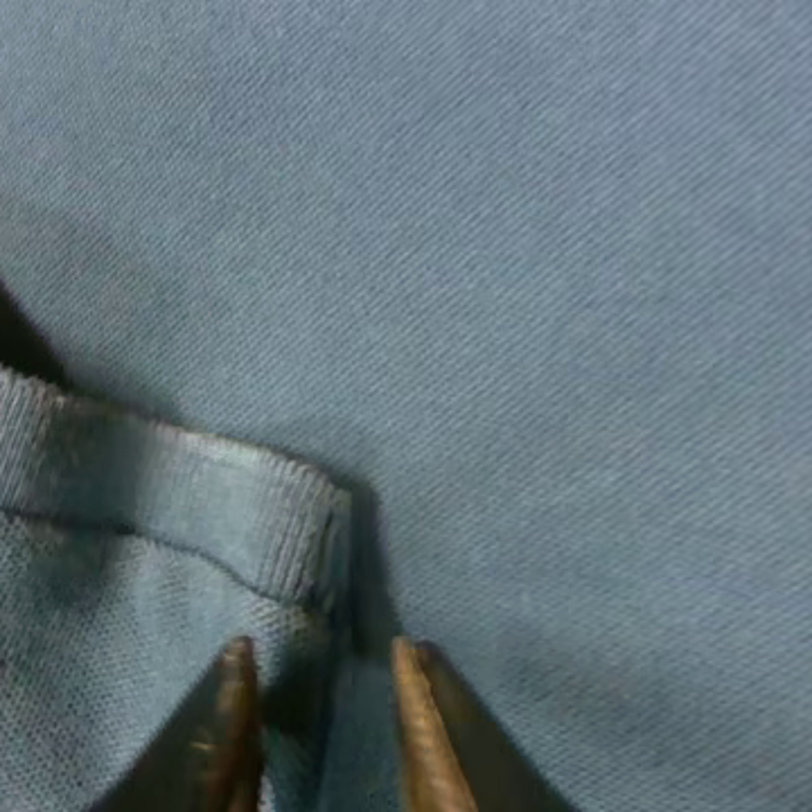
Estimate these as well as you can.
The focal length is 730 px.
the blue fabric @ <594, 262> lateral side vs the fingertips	Right.
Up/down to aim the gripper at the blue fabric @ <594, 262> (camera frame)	Up.
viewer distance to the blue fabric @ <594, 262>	4 in.
